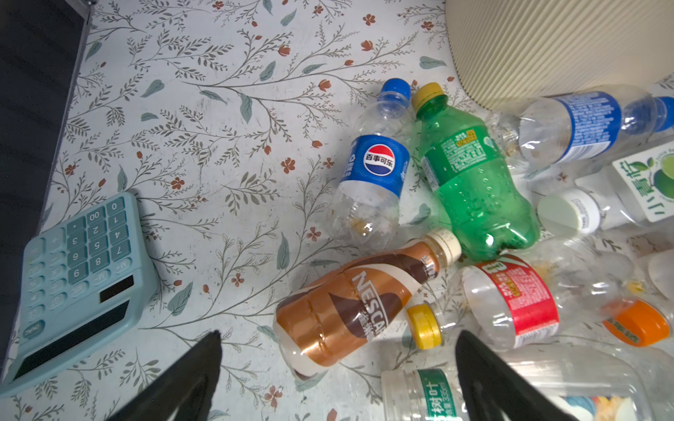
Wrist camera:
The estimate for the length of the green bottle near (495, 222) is 15.4 cm.
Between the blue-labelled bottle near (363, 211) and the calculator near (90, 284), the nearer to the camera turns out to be the blue-labelled bottle.
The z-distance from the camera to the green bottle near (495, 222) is 18.3 cm.
